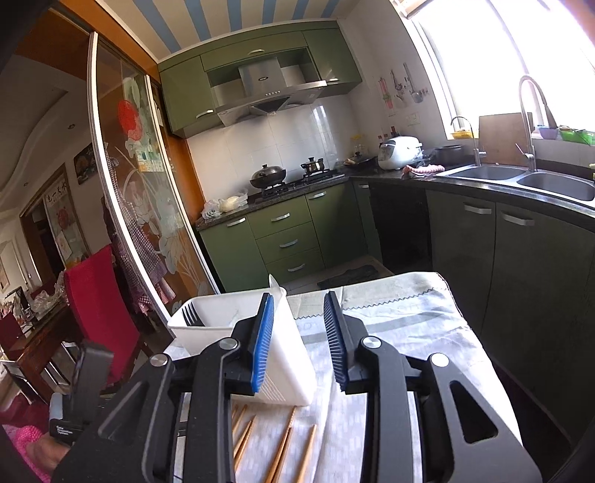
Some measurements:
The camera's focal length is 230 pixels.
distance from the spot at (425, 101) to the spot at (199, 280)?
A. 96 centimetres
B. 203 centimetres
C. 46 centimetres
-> B.
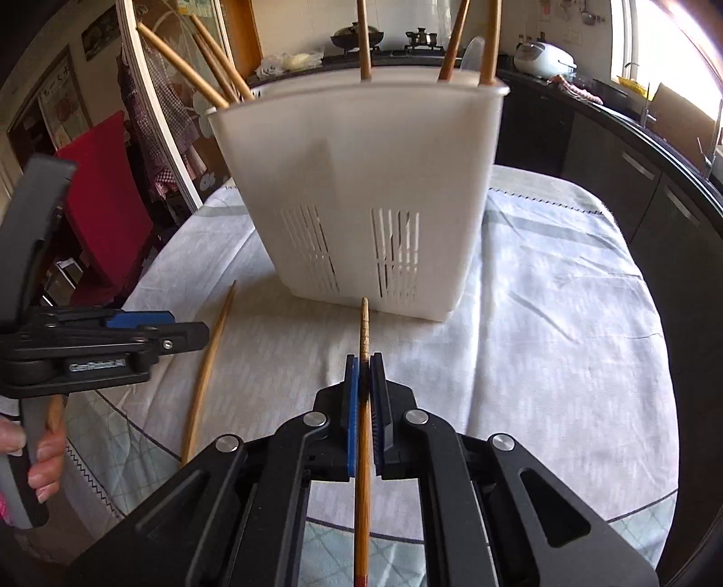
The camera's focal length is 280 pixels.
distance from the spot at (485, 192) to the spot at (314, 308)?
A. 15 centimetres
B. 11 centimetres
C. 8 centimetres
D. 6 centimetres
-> A.
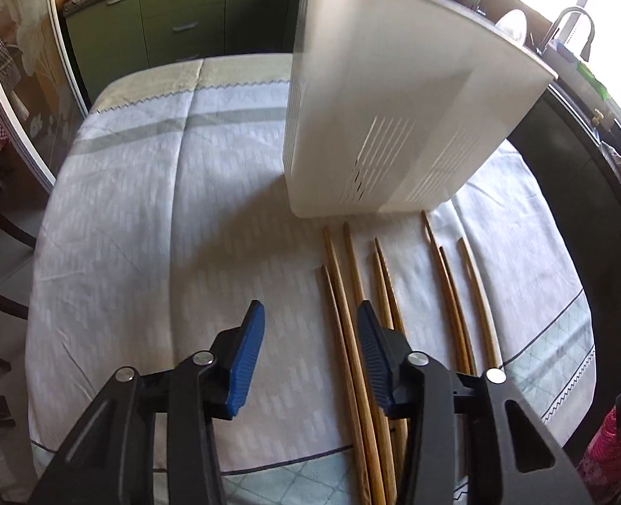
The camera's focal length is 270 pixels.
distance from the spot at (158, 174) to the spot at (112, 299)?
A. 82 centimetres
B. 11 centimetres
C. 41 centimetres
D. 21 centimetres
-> B.
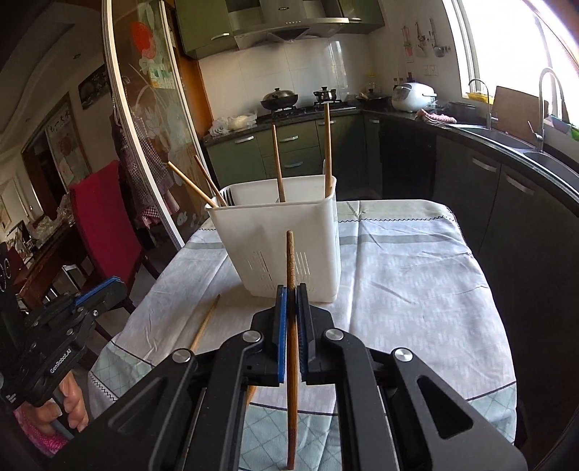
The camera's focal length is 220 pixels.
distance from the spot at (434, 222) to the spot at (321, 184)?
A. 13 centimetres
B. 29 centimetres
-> B.
